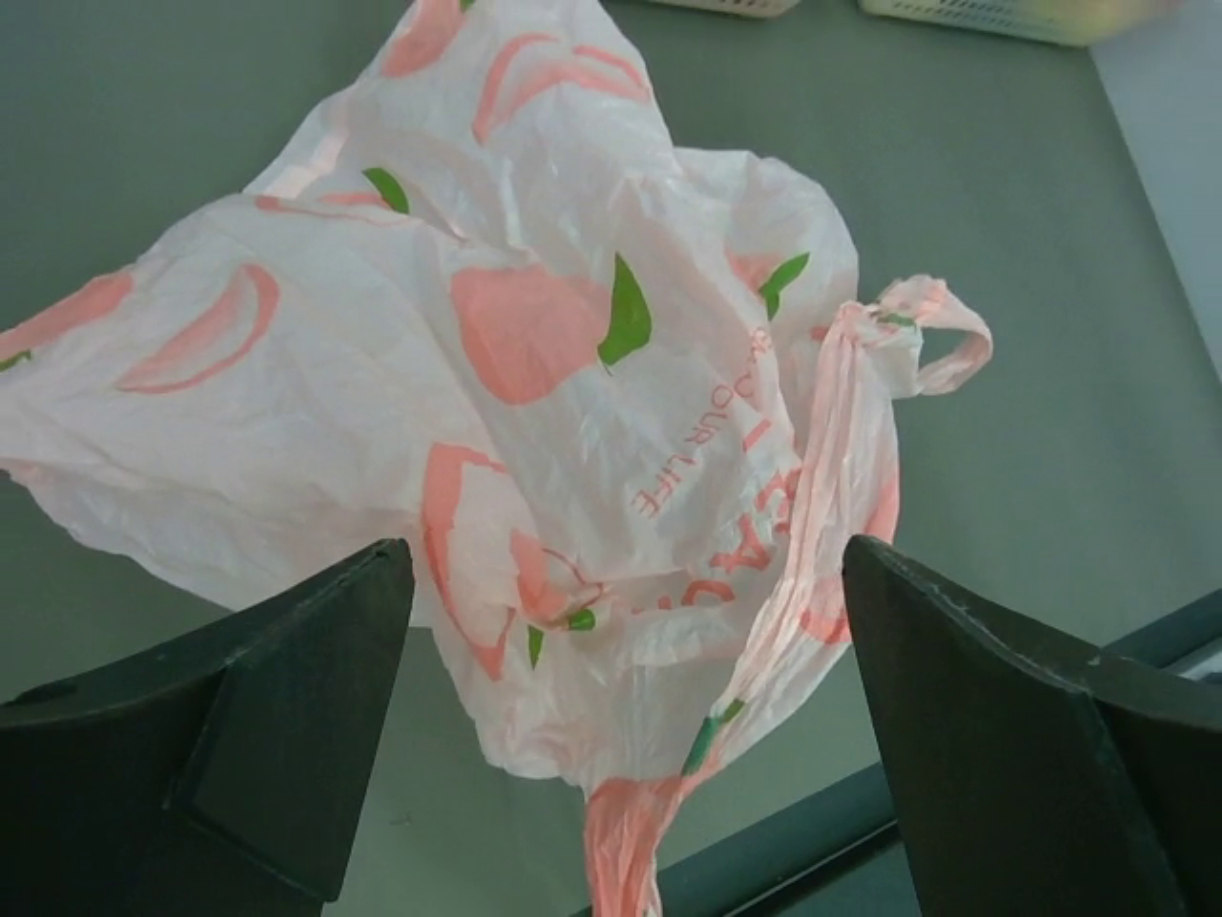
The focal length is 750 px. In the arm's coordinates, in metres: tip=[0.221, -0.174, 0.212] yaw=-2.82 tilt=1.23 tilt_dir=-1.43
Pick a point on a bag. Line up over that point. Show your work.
Bag: pixel (537, 342)
Going straight down, the gripper lands at: (527, 596)
Offset right in the picture ≈ -0.002 m
Offset up in the picture ≈ 0.074 m
Picture right, in the arm's axes = (cos(yaw), sin(yaw)) = (cos(-2.82), sin(-2.82)) = (-0.949, -0.316)
Picture up, in the arm's axes = (-sin(yaw), cos(yaw)) = (0.316, -0.949)
Move = offset right * picture right + offset up * picture up = -0.002 * (-0.949, -0.316) + 0.074 * (0.316, -0.949) = (0.025, -0.070) m
Target = tip + move = (0.221, -0.174) + (0.025, -0.070) = (0.246, -0.244) m
Distance to move = sqrt(0.025^2 + (-0.070)^2) = 0.074 m
Lined up before moving (within 0.02 m)? 0.074 >= 0.02, so no
